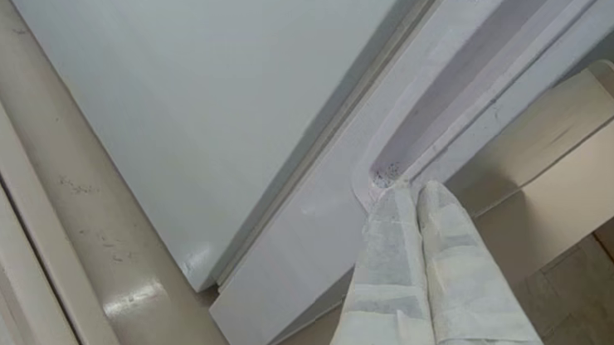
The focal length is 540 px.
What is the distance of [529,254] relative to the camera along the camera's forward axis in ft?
1.697

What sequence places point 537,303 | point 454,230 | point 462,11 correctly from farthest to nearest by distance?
point 537,303 > point 462,11 > point 454,230

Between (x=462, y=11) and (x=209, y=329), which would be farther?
(x=209, y=329)

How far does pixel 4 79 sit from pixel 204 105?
0.209 m

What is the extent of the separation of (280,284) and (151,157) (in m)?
0.114

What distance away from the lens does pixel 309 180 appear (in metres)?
0.211

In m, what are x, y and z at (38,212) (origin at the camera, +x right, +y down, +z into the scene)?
(-0.151, 0.024, 0.327)

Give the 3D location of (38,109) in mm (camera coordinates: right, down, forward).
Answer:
(-175, -40, 387)

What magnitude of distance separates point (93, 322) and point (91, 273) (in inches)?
1.66

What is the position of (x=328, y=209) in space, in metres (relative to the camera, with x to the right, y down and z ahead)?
(0.009, 0.014, 0.209)

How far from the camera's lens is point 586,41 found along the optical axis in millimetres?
133

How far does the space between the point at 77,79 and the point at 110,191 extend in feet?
0.239

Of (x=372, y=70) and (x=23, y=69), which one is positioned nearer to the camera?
(x=372, y=70)

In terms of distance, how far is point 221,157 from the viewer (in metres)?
0.255

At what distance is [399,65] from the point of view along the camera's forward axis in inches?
6.71

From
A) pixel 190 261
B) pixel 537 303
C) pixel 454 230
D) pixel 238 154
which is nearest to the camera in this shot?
pixel 454 230

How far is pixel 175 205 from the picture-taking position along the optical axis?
0.315 m

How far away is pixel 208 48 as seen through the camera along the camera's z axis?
0.789 feet

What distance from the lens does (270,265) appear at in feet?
0.843

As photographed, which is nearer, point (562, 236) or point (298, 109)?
point (298, 109)

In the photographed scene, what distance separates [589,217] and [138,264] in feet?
1.634

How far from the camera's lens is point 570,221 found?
581mm
